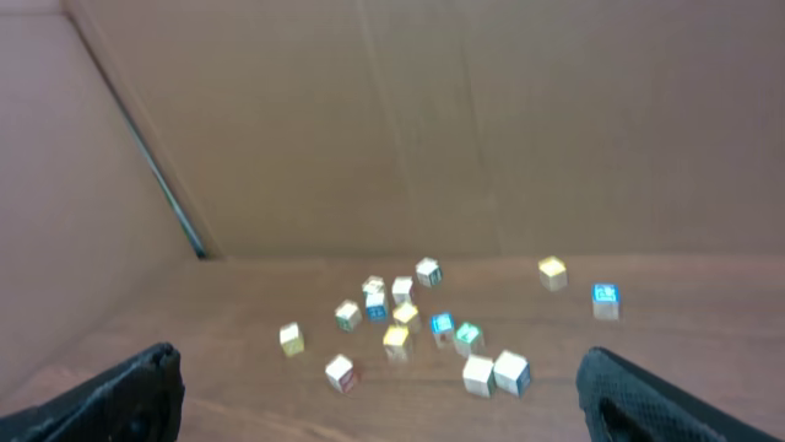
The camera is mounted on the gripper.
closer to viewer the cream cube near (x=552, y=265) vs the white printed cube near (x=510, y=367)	The white printed cube.
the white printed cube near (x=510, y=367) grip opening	4.3cm.
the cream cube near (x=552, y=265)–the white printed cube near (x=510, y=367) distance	20.1cm.
